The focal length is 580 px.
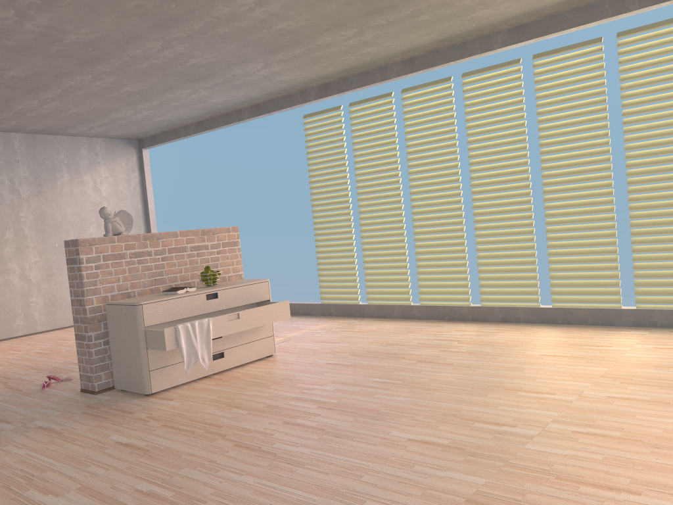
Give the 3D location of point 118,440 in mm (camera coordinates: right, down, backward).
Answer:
(-1110, 956, -2969)

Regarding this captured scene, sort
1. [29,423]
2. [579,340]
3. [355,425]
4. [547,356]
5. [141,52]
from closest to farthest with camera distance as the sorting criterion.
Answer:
[355,425]
[29,423]
[547,356]
[579,340]
[141,52]

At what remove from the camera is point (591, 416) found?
2.68 meters

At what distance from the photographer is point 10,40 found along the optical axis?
404 cm

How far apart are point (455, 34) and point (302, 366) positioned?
2980 millimetres

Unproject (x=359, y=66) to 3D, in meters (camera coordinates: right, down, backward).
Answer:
(0.22, -1.77, -5.57)

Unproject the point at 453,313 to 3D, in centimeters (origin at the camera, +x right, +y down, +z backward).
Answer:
(109, 56, -541)

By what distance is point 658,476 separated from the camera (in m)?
2.05

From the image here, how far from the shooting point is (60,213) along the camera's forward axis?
7.47 m

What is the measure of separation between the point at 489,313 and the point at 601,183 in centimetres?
144

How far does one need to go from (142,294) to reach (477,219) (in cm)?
290

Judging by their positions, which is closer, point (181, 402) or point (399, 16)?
point (181, 402)

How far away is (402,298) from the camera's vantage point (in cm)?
580

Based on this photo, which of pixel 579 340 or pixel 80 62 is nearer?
pixel 579 340

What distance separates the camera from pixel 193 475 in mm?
2436

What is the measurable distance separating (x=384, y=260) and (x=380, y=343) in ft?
4.46

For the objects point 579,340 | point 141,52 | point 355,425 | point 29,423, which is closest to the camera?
point 355,425

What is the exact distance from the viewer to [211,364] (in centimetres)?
413

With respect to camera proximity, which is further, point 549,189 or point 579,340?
point 549,189

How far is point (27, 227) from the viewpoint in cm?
716

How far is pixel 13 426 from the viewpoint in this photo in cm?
338

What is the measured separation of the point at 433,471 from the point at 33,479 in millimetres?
1743

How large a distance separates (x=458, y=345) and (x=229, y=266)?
77.4 inches
